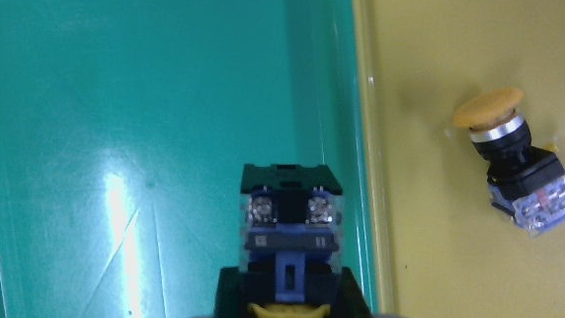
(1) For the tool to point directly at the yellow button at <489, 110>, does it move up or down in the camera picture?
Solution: Up.
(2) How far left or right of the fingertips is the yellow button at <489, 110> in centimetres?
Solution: Right: 11.5 centimeters.
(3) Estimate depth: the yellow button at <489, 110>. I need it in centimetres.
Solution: 24.4 centimeters.
